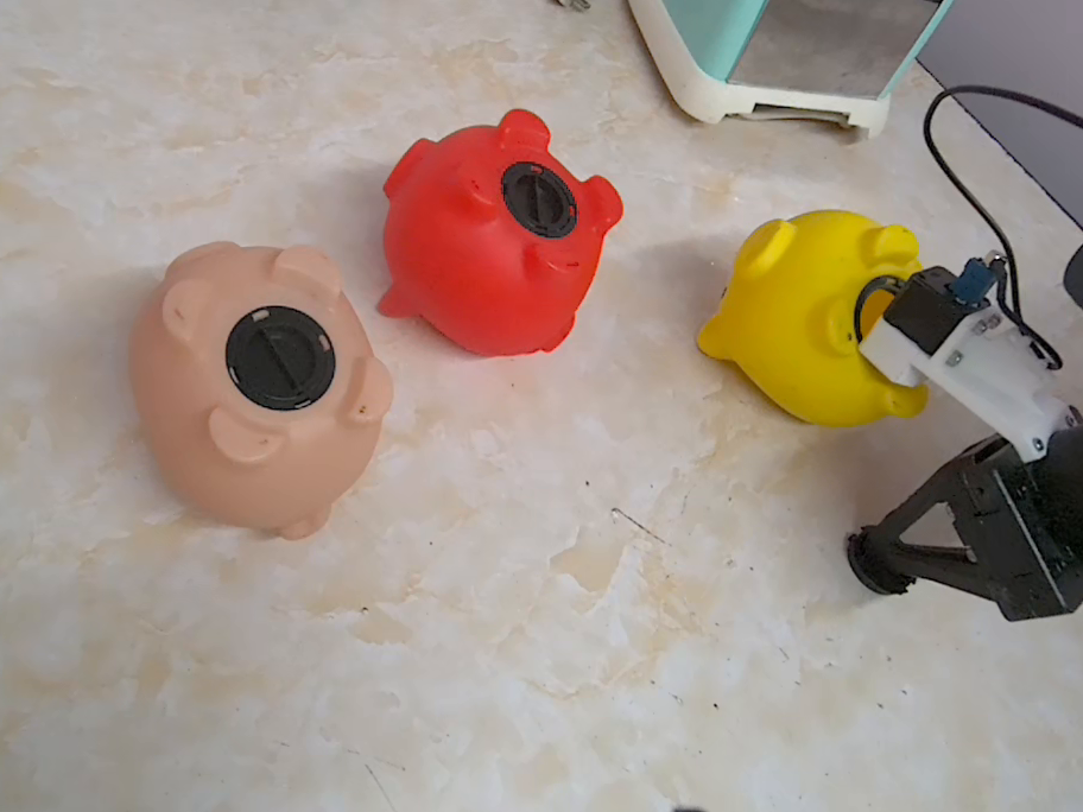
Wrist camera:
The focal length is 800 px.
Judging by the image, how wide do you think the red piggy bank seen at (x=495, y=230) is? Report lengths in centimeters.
11.6 cm
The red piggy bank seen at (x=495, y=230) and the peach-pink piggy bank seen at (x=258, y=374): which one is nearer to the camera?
the peach-pink piggy bank
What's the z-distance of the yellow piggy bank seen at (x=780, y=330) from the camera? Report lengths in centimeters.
44.7 cm
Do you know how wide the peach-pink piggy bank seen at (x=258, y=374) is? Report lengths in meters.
0.096 m
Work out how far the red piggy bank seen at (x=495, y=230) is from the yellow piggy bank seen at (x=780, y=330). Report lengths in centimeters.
18.1 cm
